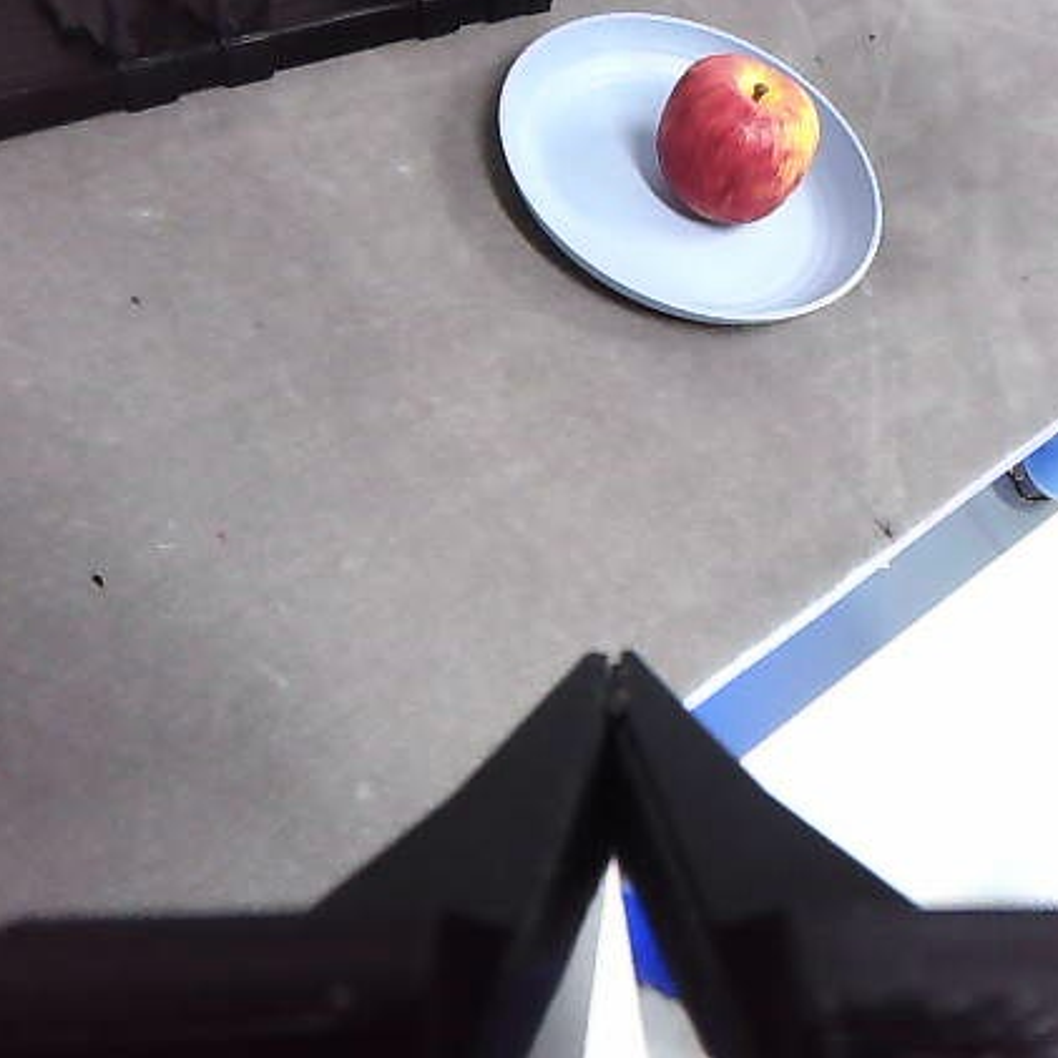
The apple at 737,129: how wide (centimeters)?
Approx. 7.3 centimeters.
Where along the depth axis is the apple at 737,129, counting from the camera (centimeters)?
Approx. 51.9 centimeters.
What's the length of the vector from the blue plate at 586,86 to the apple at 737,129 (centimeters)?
Approx. 10.2 centimeters.
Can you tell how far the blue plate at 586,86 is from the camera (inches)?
Approx. 22.9 inches.
